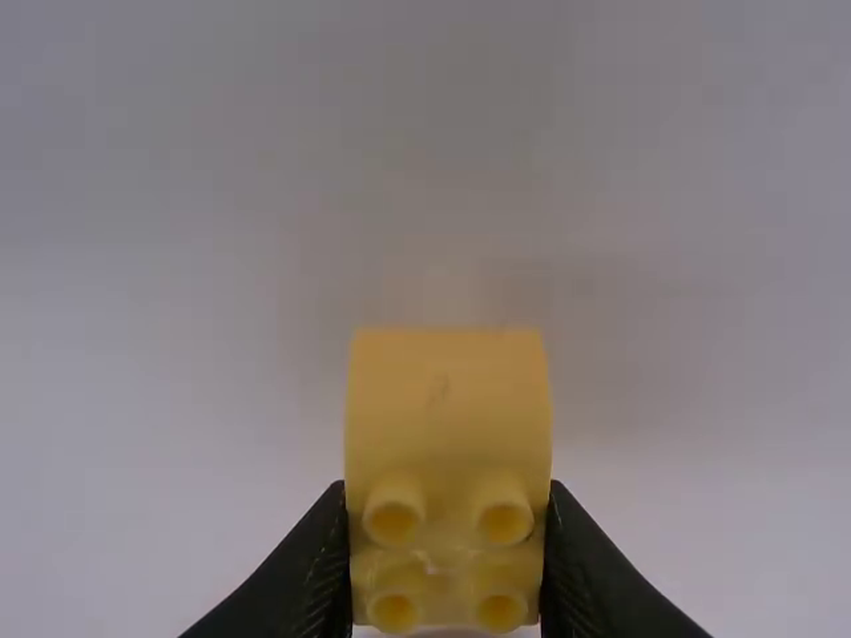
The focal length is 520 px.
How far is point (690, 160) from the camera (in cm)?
10.0
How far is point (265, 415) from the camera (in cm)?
12.6
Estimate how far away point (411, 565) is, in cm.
8.3
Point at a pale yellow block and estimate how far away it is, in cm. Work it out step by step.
Pixel: (447, 411)
Edge pixels: (346, 481), (548, 481)
Size in the image = 548 − 346 = 202 px
Physical size ≈ 3.2 cm
Distance = focal length × physical size / size in the image = 520 × 3.2 / 202 = 8.2 cm
